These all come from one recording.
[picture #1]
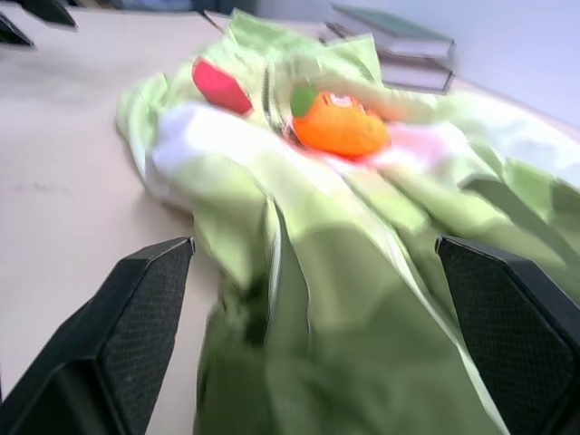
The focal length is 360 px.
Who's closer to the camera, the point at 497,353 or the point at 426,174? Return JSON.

{"result": "point at 497,353"}

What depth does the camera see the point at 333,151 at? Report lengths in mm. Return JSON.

{"result_mm": 297}

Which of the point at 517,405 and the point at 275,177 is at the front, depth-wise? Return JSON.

{"result": "point at 517,405"}

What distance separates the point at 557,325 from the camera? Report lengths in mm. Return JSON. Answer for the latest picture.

{"result_mm": 60}

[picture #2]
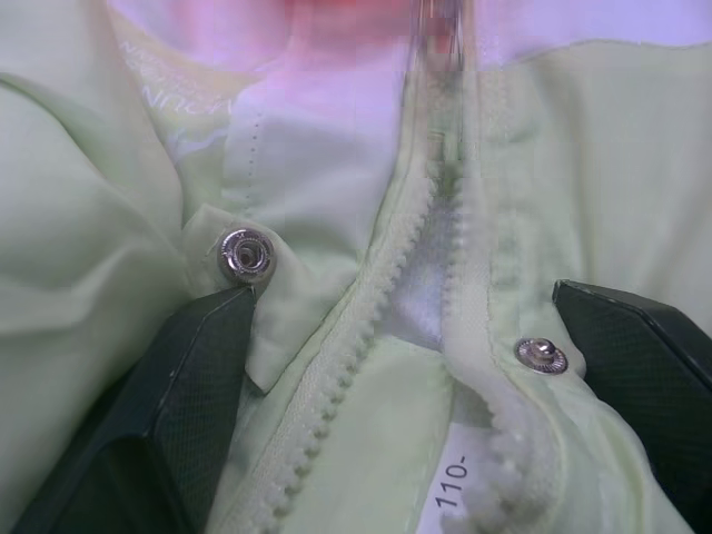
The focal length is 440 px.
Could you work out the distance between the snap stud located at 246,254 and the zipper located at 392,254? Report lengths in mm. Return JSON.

{"result_mm": 31}

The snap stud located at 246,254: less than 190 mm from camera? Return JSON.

{"result": true}

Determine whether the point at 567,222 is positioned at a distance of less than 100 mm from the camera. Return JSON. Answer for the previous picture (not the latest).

{"result": false}

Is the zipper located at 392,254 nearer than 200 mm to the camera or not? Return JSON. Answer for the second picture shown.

{"result": true}

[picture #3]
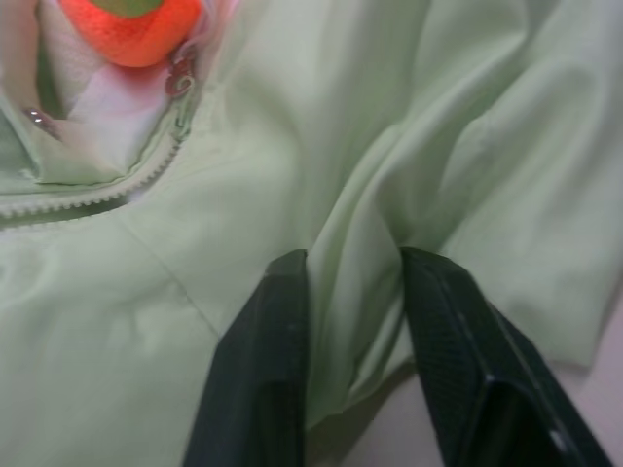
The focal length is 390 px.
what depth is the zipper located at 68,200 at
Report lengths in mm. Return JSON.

{"result_mm": 119}

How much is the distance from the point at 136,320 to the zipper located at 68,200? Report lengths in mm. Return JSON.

{"result_mm": 54}

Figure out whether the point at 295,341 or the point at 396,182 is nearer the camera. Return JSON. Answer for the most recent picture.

{"result": "point at 295,341"}

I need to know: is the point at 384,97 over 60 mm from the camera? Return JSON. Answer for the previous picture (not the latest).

{"result": true}

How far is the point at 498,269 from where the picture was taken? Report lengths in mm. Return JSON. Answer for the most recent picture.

{"result_mm": 95}

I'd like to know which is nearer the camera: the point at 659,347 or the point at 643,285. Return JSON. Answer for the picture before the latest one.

{"result": "point at 659,347"}

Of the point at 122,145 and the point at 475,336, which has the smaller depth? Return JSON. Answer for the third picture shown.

{"result": "point at 475,336"}

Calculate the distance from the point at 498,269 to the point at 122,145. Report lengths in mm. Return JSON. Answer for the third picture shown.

{"result_mm": 131}

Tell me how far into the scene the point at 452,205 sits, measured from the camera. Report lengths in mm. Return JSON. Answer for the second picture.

{"result_mm": 102}

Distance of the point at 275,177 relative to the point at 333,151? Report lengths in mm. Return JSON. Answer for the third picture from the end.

{"result_mm": 104}

